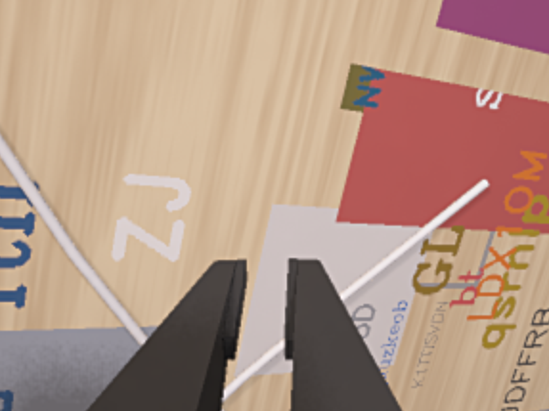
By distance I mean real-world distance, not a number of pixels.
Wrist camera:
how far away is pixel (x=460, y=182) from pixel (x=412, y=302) 6.6 cm
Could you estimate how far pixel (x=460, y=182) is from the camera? 28.6 cm
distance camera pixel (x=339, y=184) 26.2 cm
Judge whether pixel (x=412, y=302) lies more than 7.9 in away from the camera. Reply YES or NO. YES
